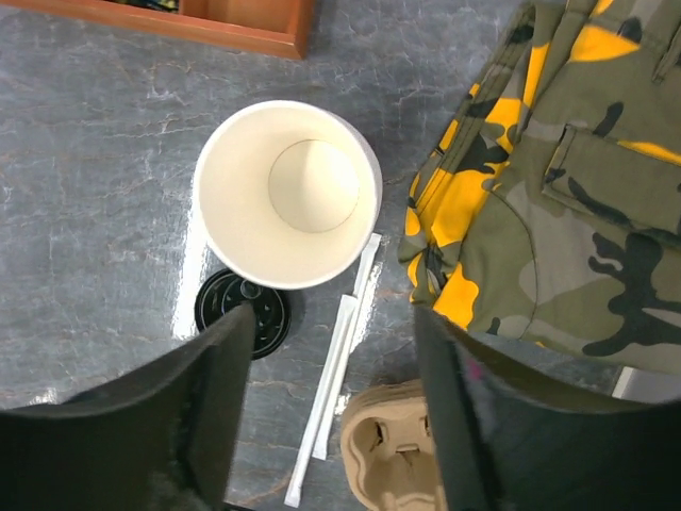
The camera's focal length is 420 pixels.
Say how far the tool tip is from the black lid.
26.4 centimeters.
